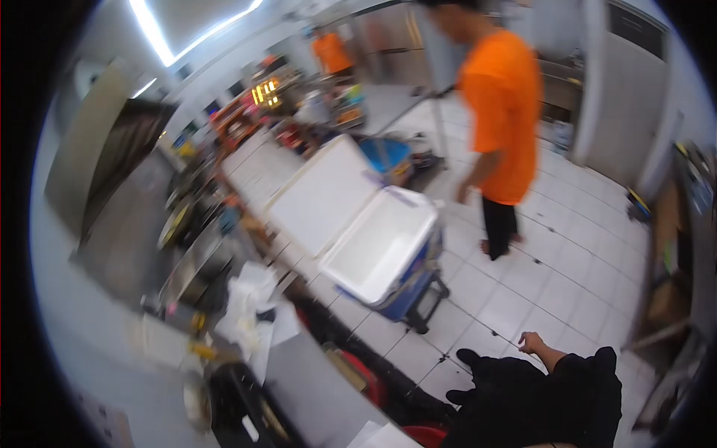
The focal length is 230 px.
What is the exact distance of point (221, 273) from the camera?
101.0cm

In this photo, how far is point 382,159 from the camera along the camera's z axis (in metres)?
1.551

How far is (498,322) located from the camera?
116.4cm

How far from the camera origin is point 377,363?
3.829 ft

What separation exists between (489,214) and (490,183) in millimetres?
288

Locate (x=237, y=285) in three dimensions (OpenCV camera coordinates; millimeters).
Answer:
(-637, 282, 845)

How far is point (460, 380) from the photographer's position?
104.8 centimetres

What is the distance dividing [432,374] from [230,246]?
4.606 ft

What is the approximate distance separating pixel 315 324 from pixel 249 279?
0.694 metres

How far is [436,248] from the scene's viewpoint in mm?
900

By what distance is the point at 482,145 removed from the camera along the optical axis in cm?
62.4

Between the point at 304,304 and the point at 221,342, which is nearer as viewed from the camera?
the point at 221,342

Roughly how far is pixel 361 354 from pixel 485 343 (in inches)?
29.18

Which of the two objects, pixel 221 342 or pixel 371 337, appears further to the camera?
pixel 371 337

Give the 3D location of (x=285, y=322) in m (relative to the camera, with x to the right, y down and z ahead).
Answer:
(-0.353, 0.370, 0.743)

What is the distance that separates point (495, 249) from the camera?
128.1cm

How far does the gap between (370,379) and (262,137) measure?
460.6 cm

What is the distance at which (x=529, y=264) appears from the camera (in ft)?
4.194

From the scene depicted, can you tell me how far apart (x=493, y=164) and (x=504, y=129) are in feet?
0.567

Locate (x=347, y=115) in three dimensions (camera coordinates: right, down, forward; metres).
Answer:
(-0.236, -0.761, 1.491)
